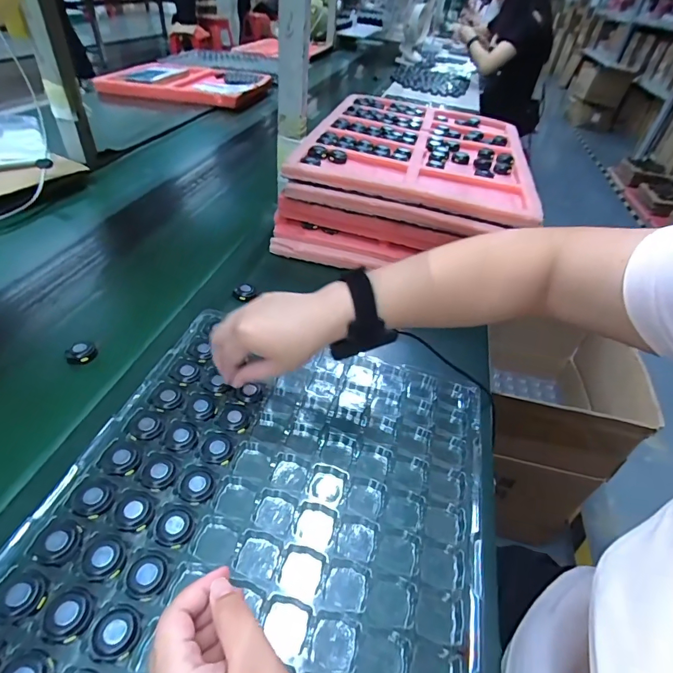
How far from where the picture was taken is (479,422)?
45.1 centimetres

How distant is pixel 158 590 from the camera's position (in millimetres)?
301

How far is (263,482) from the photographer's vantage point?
14.73 inches

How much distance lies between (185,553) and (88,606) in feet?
0.223

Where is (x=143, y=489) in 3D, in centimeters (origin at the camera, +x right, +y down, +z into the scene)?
(-16.5, 13.1, 35.0)

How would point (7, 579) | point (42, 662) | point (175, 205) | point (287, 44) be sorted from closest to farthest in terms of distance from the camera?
point (42, 662), point (7, 579), point (287, 44), point (175, 205)

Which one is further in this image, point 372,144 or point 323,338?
point 372,144

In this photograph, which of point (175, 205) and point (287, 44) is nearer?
point (287, 44)

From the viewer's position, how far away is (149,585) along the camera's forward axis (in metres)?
0.300

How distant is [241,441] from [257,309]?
12.9 centimetres

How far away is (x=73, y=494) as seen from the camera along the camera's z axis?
1.105ft

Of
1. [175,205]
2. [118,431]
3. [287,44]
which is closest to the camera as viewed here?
[118,431]

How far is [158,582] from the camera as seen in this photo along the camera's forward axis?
0.996ft

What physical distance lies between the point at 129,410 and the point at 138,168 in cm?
84.5

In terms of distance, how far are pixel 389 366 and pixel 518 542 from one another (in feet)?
3.070

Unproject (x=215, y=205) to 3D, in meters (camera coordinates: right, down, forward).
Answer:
(-0.259, -0.280, 0.873)

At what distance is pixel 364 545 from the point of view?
0.353 metres

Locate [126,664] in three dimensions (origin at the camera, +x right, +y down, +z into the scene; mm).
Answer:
(-137, 214, 267)

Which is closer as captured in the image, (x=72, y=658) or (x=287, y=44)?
(x=72, y=658)

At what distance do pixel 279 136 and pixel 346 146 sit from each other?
128mm

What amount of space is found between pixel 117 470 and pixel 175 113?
1446 millimetres

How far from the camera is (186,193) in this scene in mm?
852

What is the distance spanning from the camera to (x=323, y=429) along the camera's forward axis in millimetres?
423
